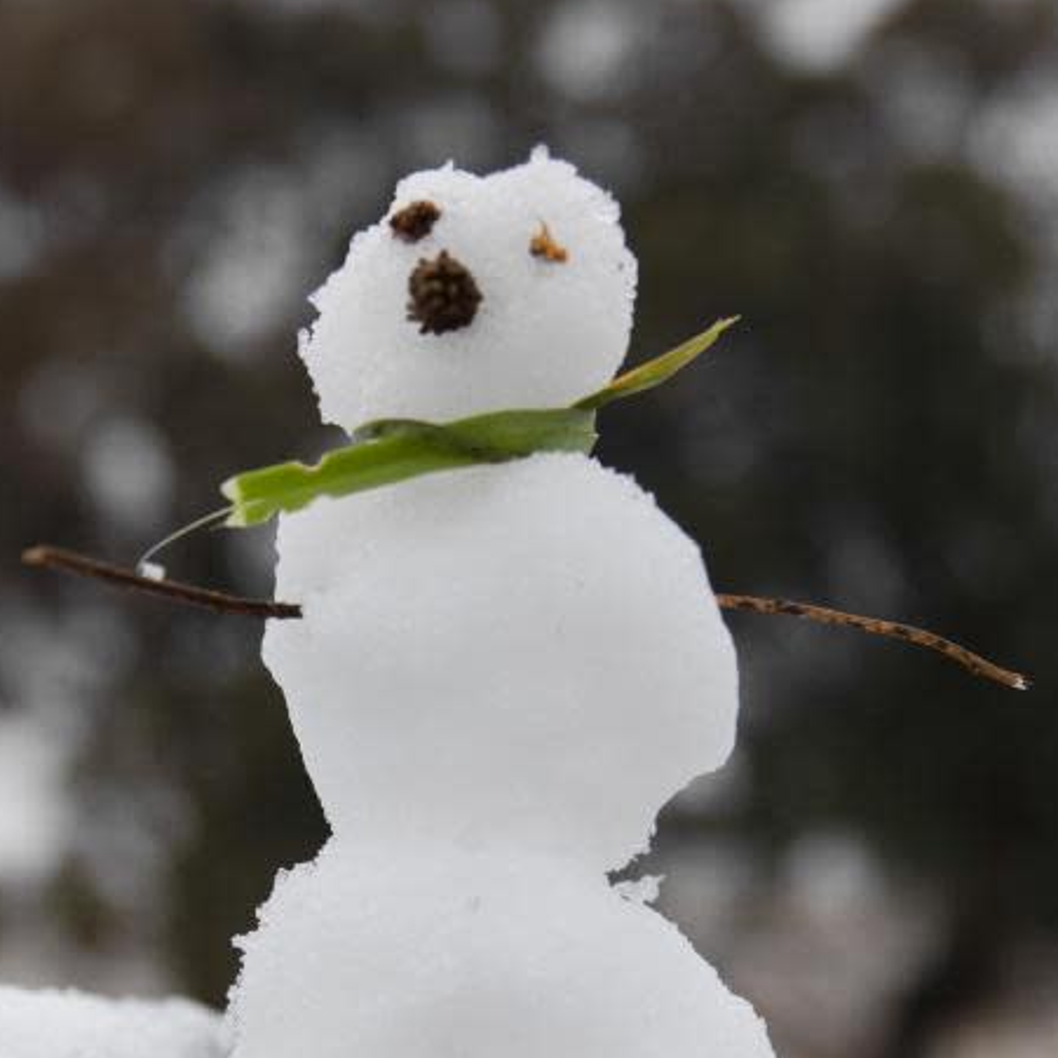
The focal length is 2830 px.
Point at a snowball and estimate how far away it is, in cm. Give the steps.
Location: (503, 658)
Opposite edges: (268, 625), (733, 690)
Apparent size = sqrt((733 - 268)^2 + (690 - 625)^2) = 470 px
Real size ≈ 7.1 cm
Distance from the camera = focal length * real size / apparent size = 2830 * 7.1 / 470 = 42.8 cm
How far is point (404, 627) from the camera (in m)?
0.42
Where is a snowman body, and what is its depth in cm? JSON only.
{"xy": [493, 721], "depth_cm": 42.2}
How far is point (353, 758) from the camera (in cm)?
43.5
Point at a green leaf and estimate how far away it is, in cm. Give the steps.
Location: (449, 444)
Opposite edges: (233, 505), (735, 322)
Apparent size = sqrt((735 - 233)^2 + (505 - 322)^2) = 534 px
Real size ≈ 8.0 cm
Distance from the camera = focal length * real size / apparent size = 2830 * 8.0 / 534 = 42.4 cm
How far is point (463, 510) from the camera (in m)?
0.43
